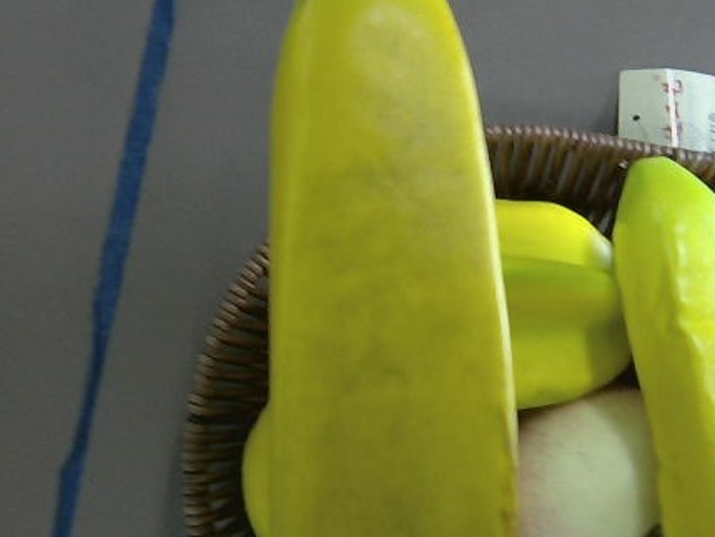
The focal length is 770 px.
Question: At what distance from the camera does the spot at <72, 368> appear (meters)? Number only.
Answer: 0.298

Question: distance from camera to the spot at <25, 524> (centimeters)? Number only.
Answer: 29.6

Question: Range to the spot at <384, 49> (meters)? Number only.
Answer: 0.117

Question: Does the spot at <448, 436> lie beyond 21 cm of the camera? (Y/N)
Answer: N

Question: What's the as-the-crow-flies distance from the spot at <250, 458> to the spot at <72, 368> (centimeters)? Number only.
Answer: 9.2

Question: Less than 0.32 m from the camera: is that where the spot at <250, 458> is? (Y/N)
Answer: Y

